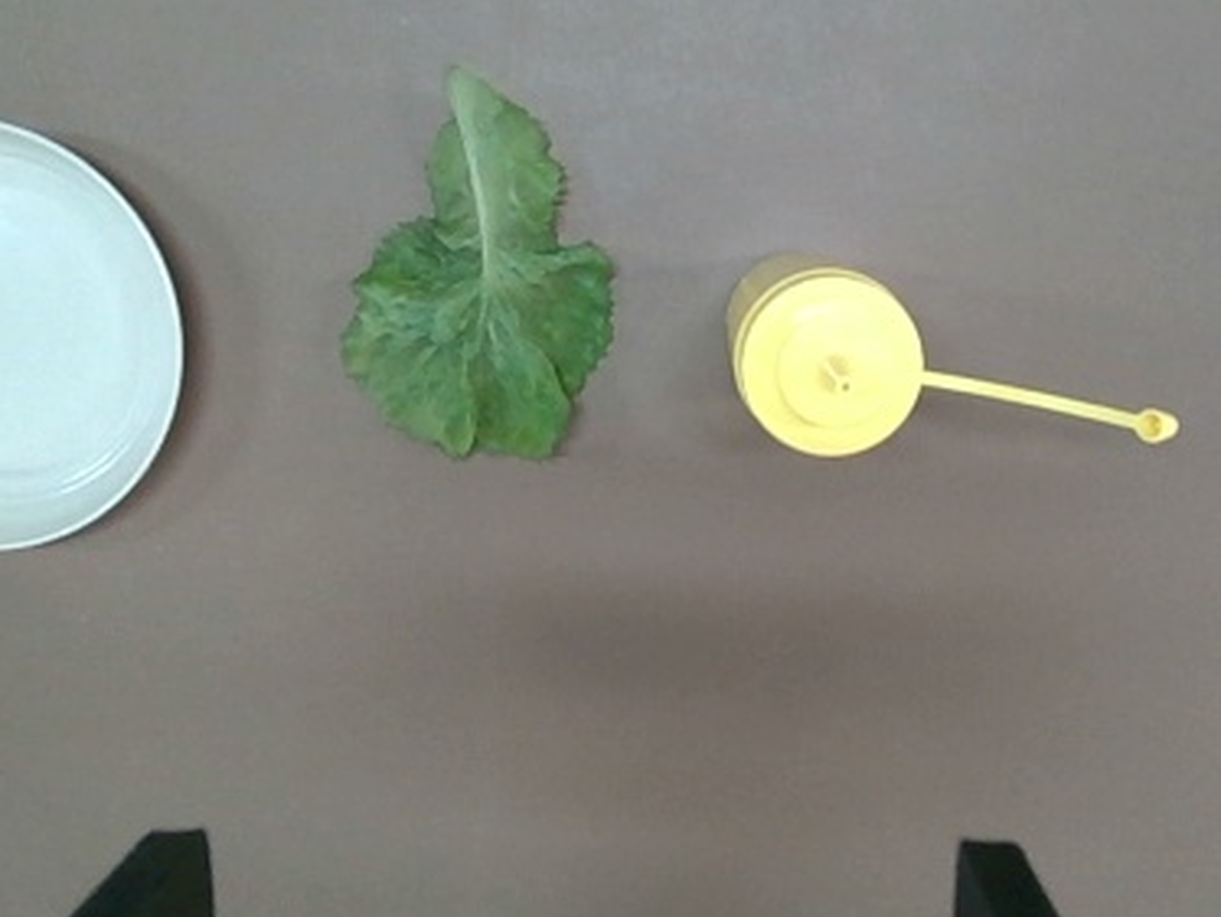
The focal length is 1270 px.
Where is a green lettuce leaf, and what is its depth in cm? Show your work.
Location: (481, 331)
Edges: (423, 438), (553, 156)
Size in the image = √((553 - 423)² + (438 - 156)²) = 311 px
True size ≈ 14.2 cm
Depth = focal length · true size / size in the image = 1270 · 14.2 / 311 = 58.0 cm
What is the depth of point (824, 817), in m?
0.626
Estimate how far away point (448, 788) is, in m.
0.627
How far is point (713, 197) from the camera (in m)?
0.578
